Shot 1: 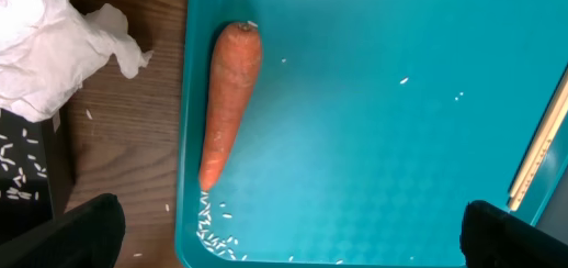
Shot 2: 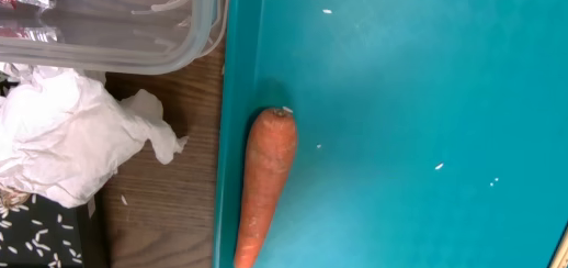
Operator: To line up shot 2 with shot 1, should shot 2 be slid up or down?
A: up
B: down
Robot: A
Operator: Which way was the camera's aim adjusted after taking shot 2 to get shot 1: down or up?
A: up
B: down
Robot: B
